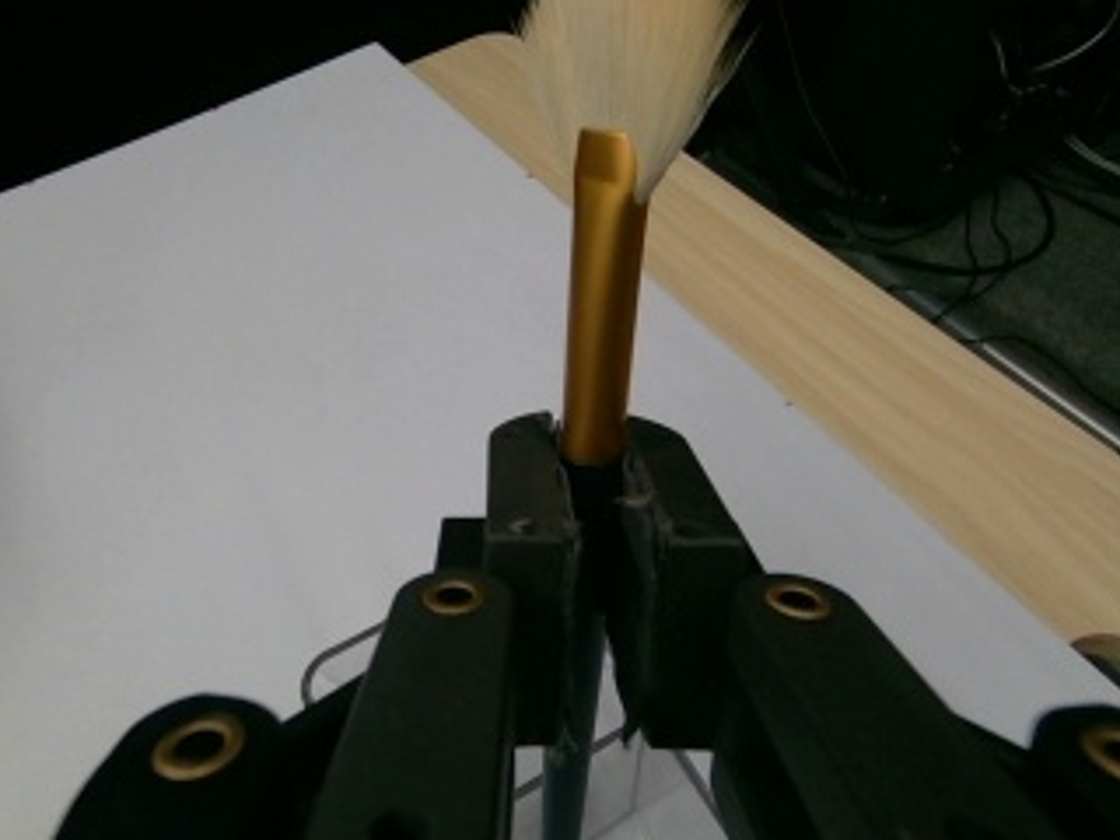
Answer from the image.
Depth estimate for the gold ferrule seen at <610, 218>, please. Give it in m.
0.081 meters.
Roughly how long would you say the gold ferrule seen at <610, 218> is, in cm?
3.8 centimeters.
